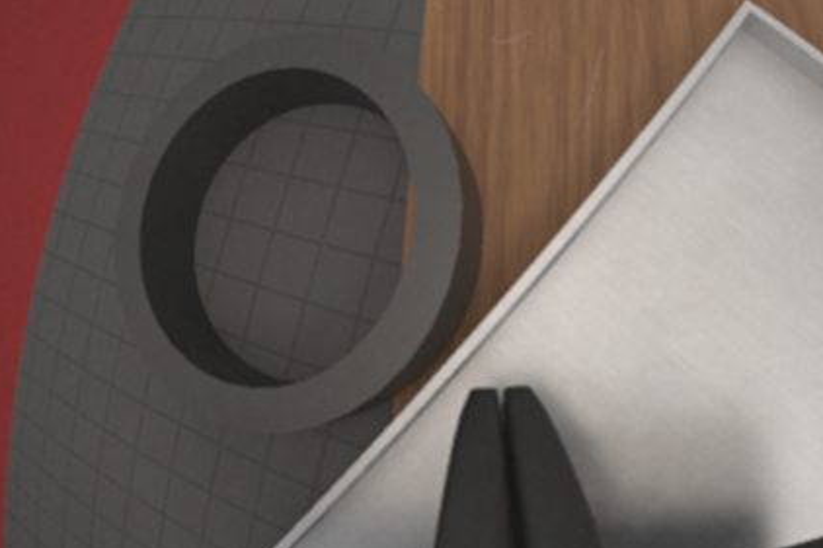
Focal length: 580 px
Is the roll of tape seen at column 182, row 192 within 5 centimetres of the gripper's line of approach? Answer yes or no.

No.

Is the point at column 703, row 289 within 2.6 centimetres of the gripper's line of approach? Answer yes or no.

No.

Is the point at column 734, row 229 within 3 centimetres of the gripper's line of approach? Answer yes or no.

No.

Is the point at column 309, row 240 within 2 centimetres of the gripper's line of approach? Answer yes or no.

No.

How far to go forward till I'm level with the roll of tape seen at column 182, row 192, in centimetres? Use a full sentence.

Projected onto the approach axis, the distance from the fingertips to the roll of tape seen at column 182, row 192 comes to 5.7 centimetres.

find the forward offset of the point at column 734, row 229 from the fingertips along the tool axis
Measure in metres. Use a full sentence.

The point at column 734, row 229 lies ahead of the gripper tips, along the gripper axis, by 0.024 metres.

